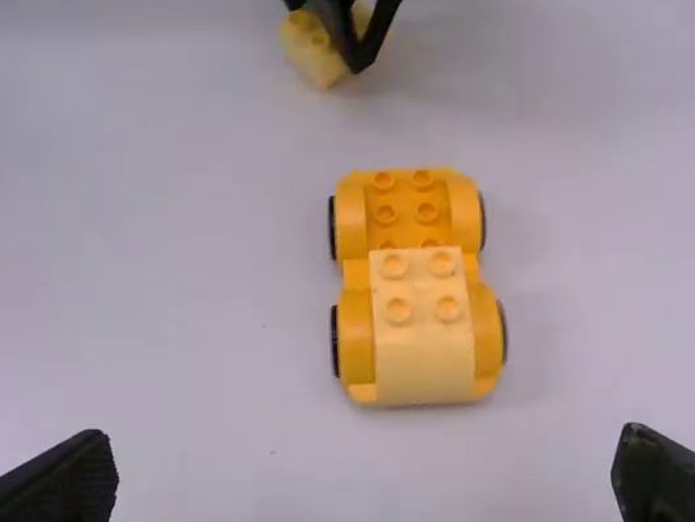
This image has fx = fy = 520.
Distance from camera: which is greater, the paler block @ column 422, row 341 or the spot at pixel column 642, row 69? Answer in JSON. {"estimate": "spot at pixel column 642, row 69"}
Between the spot at pixel column 682, row 500 and the spot at pixel column 21, row 274, what's closest to the camera? Answer in JSON. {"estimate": "spot at pixel column 682, row 500"}
Find the distance between the spot at pixel column 74, row 489 and the camera. In centimeters, please. Answer in JSON. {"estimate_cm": 8.3}
